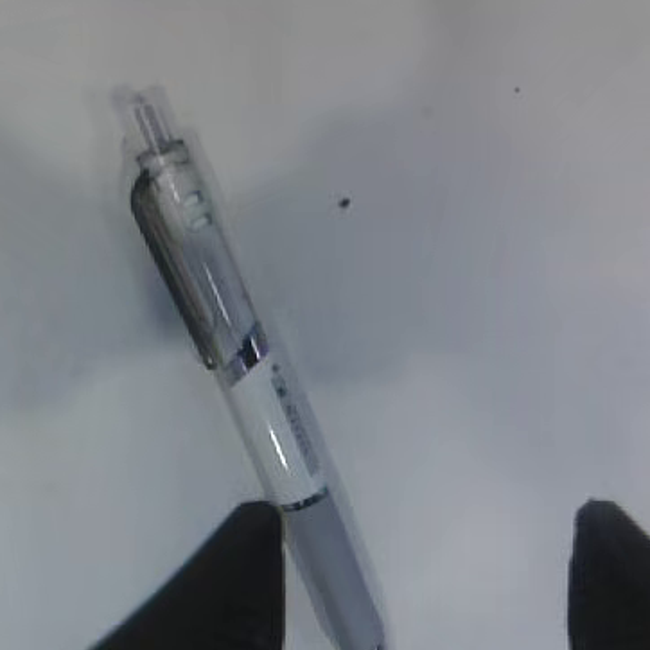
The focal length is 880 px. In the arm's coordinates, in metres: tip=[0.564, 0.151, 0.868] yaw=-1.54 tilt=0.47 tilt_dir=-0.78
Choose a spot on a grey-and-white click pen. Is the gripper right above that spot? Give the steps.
Grey-and-white click pen: pixel (259, 408)
Going straight down, the gripper lands at: (299, 457)
Error right in the picture ~ -0.009 m
Error up in the picture ~ 0.011 m
Picture right, in the arm's axes = (cos(yaw), sin(yaw)) = (cos(-1.54), sin(-1.54)) = (0.031, -1.000)
Picture up, in the arm's axes = (-sin(yaw), cos(yaw)) = (1.000, 0.031)
Move = error right * picture right + error up * picture up = -0.009 * (0.031, -1.000) + 0.011 * (1.000, 0.031) = (0.011, 0.009) m
New position = tip + move = (0.564, 0.151) + (0.011, 0.009) = (0.575, 0.160) m
Distance to move = sqrt(0.011**2 + 0.009**2) = 0.014 m
Lined up (within 0.02 m)? 0.014 < 0.02, so yes
